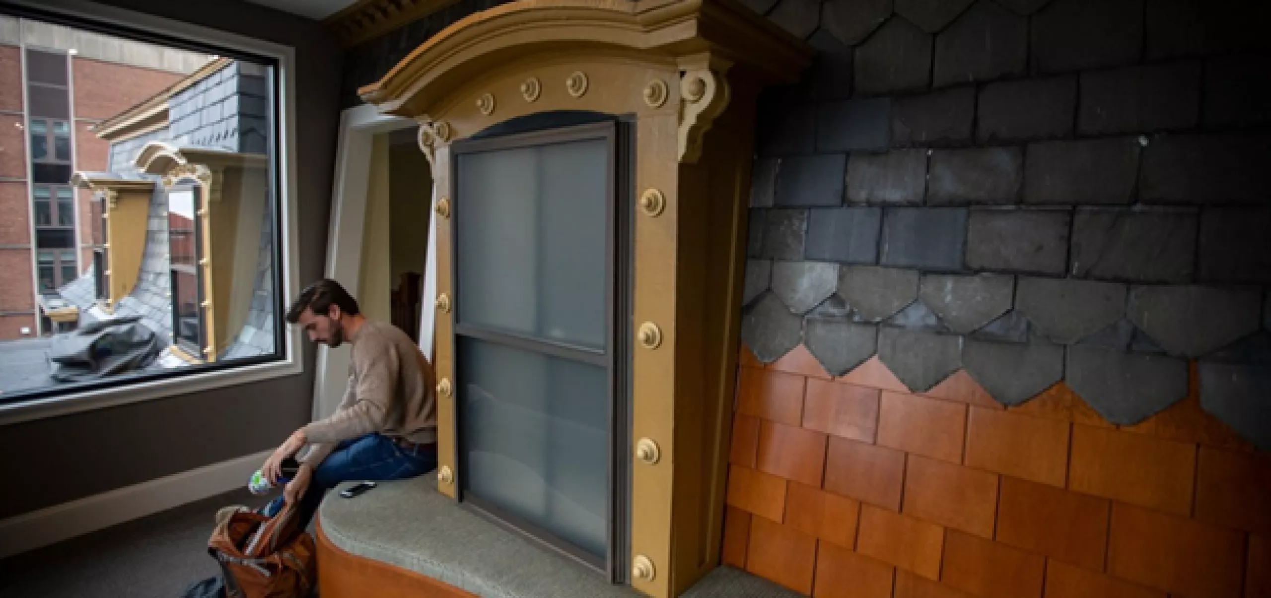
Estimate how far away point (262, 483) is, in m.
2.13
